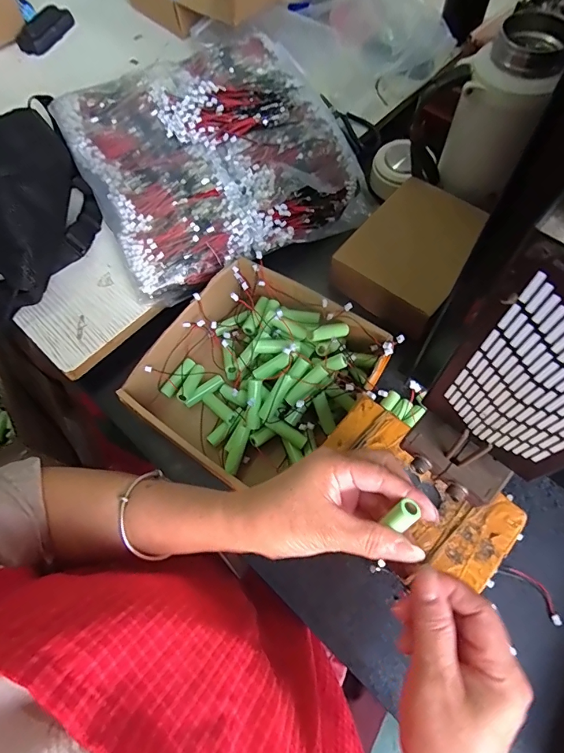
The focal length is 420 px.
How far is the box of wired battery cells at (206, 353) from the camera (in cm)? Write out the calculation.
Edge pixels: (316, 292), (180, 449)
Physical span: about 21.6 cm
Span in pixels = sqrt((316 - 180)^2 + (449 - 292)^2) = 208 px
Depth = focal length * physical span / span in pixels = 420 * 21.6 / 208 = 43.6 cm
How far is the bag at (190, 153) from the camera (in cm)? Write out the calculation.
Edge pixels: (99, 209), (331, 113)
Physical span: about 31.8 cm
Span in pixels = sqrt((331 - 99)^2 + (209 - 113)^2) = 251 px
Depth = focal length * physical span / span in pixels = 420 * 31.8 / 251 = 53.2 cm
